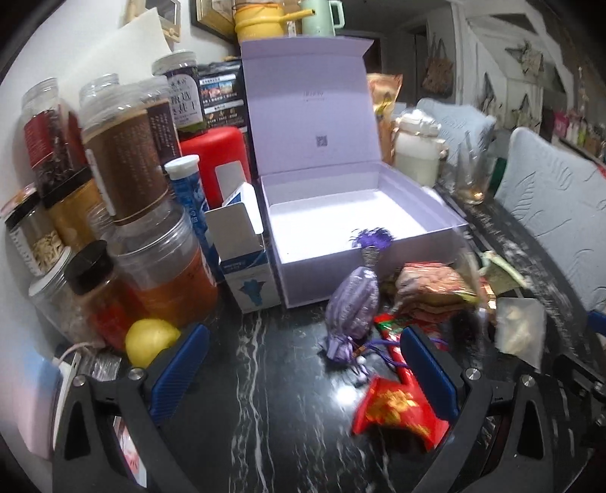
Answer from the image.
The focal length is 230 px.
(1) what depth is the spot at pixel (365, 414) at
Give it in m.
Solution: Maybe 0.127 metres.
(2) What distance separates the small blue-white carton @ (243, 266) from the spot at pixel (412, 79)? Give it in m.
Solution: Best guess: 3.468 metres.
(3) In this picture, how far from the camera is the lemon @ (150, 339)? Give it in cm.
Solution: 15.0 centimetres, roughly.
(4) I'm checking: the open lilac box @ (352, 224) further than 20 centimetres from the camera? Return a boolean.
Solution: true
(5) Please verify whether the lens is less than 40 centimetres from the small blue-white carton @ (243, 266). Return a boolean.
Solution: true
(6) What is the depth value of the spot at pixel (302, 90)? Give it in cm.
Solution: I'd say 32.0 centimetres.
